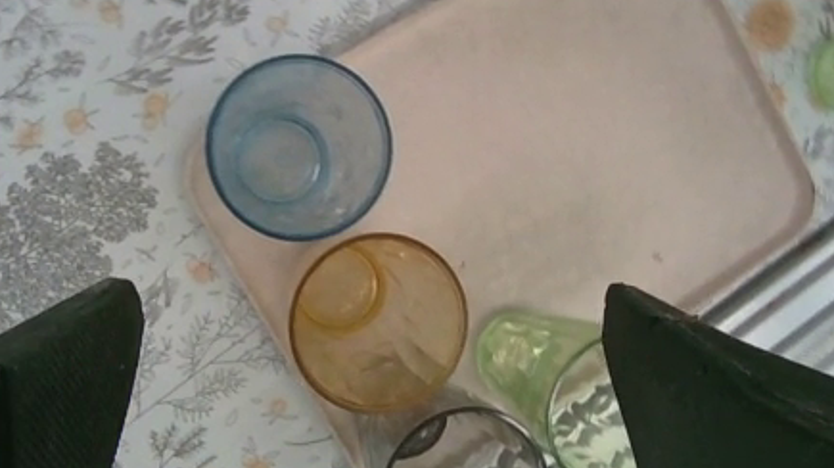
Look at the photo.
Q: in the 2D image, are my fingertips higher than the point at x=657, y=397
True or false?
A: True.
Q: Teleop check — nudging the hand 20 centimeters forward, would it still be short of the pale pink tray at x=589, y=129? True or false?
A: true
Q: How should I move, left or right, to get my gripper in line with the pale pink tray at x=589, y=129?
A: From what I can see, right.
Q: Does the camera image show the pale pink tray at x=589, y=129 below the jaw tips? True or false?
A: False.
